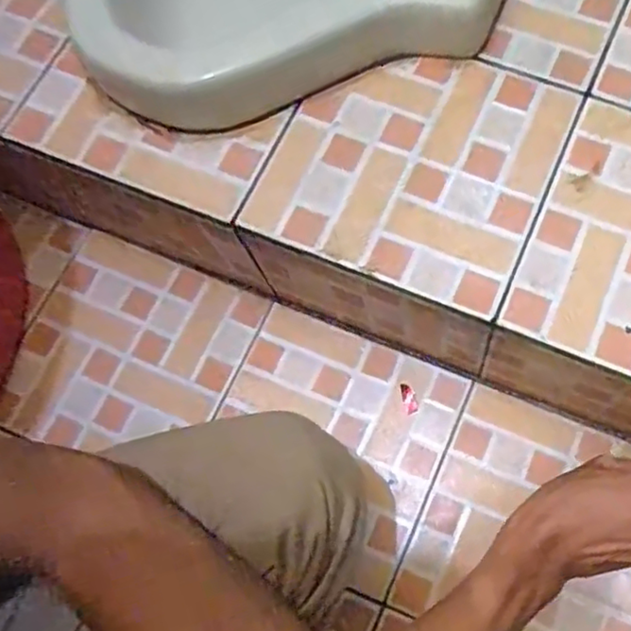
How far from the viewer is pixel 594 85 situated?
461 millimetres

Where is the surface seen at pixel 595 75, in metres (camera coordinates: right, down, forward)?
(0.215, -0.186, 0.463)

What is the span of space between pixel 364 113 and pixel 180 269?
0.26 m

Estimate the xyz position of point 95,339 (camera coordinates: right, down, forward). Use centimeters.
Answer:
(-20.0, 2.4, 63.6)

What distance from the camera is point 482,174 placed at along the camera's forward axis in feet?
1.48

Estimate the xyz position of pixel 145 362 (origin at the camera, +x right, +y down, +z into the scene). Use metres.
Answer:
(-0.151, 0.044, 0.612)

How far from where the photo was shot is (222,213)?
1.568ft

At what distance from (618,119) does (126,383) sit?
477mm

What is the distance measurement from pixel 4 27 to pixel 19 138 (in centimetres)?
14.3

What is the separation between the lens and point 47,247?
68.1cm

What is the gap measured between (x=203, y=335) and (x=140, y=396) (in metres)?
0.08

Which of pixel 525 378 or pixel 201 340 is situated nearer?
pixel 525 378

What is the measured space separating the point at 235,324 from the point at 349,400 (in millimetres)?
129

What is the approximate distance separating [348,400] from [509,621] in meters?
0.24

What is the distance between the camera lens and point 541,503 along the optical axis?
0.39m

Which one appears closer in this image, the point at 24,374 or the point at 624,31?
the point at 624,31

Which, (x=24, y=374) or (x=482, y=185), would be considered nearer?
(x=482, y=185)

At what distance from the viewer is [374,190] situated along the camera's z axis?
1.510 ft

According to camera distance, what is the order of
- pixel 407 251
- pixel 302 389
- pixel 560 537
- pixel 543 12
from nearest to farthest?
pixel 560 537 → pixel 407 251 → pixel 543 12 → pixel 302 389

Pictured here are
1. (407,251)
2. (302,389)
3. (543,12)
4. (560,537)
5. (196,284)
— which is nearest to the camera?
(560,537)

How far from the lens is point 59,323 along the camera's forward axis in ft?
2.14

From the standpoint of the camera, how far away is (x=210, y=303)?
2.033ft

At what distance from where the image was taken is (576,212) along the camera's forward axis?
431 millimetres
